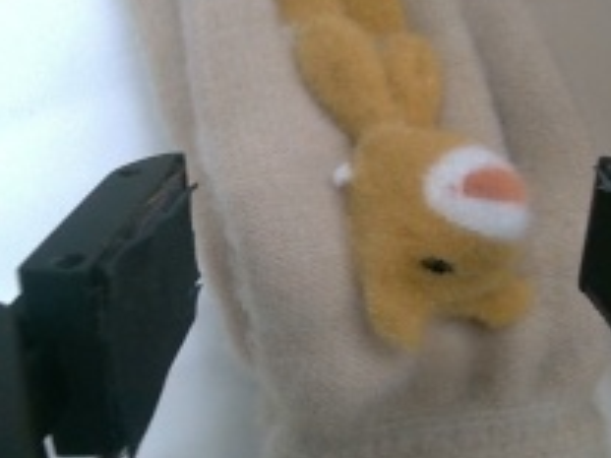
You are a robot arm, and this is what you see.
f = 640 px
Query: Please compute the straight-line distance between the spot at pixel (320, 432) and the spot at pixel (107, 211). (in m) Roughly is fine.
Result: 0.06
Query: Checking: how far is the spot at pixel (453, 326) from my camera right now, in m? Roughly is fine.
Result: 0.13
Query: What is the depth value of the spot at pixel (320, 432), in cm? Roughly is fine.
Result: 12
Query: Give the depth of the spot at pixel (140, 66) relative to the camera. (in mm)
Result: 180
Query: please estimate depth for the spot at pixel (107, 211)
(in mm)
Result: 85
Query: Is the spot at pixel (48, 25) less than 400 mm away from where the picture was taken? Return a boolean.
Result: True
